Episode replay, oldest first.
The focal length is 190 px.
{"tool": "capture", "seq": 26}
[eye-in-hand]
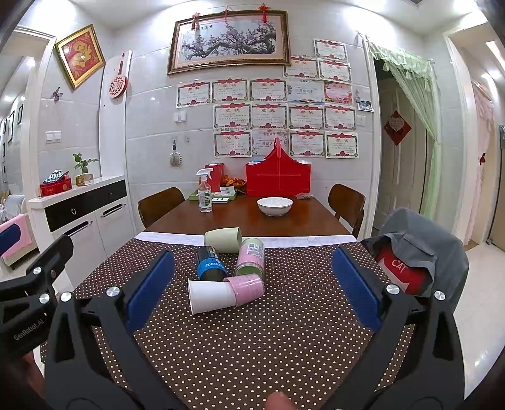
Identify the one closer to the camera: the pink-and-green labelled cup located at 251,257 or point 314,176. The pink-and-green labelled cup located at 251,257 is closest.
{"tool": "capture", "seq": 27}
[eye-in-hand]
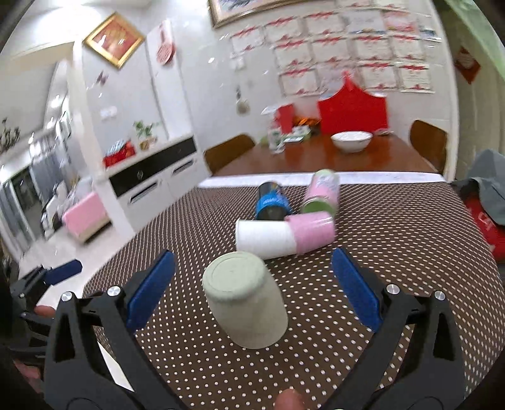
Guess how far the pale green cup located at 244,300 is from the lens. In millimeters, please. I'd estimate 138 mm.
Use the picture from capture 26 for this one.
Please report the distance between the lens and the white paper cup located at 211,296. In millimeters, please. 314 mm from the camera.
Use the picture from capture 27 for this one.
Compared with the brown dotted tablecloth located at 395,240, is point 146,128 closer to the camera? no
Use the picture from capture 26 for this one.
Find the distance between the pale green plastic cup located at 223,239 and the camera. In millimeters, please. Estimated at 540 mm.
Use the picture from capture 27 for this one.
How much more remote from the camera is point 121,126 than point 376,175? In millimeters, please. The gap is 778 mm.
